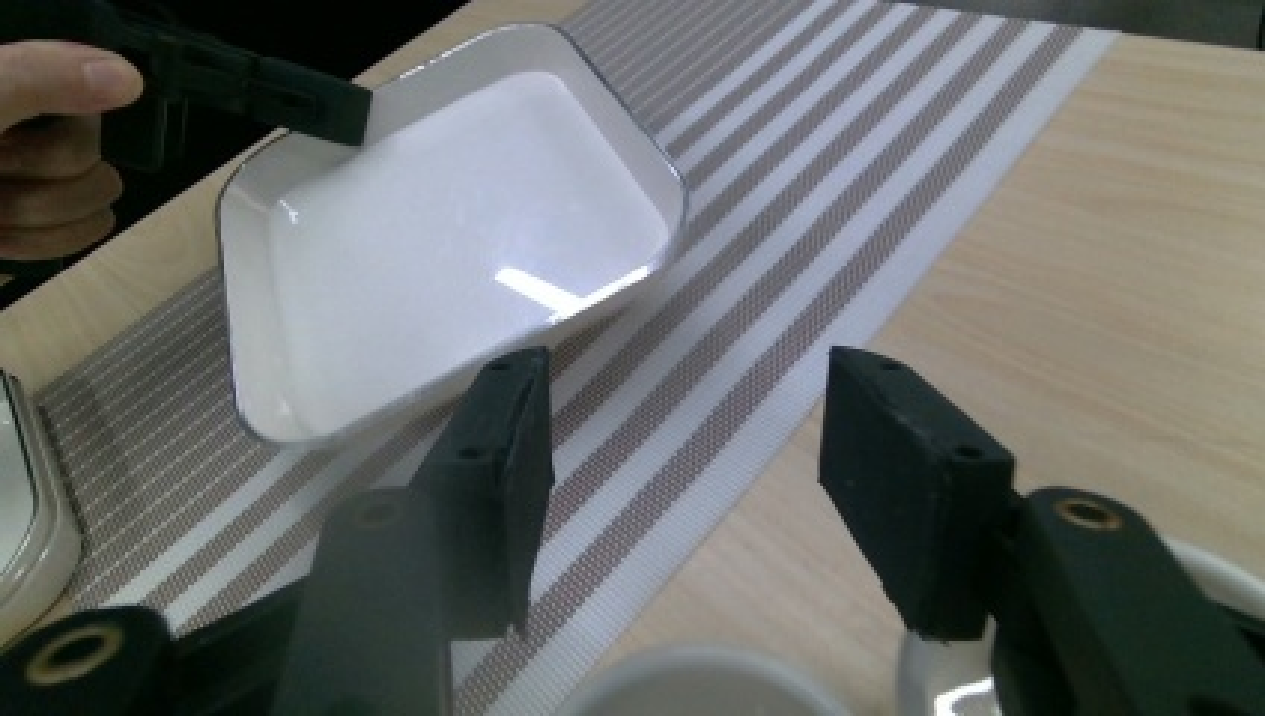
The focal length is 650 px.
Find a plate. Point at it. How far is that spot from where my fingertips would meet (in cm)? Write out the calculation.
Where the fingertips would meet: at (682, 394), depth ≈ 11.2 cm
Plate: at (451, 243), depth ≈ 23.3 cm
Ahead = object depth - fingertip depth = 23.3 - 11.2 = 12.1 cm
Right of the fingertips ≈ -7.3 cm
Down from the fingertips ≈ -4.7 cm
Straight-line distance = √(ahead² + right² + down²) = √(12.1² + (-7.3)² + (-4.7)²) = 14.9 cm
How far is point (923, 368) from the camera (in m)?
0.208
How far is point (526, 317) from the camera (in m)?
0.211
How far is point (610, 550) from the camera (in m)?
0.195
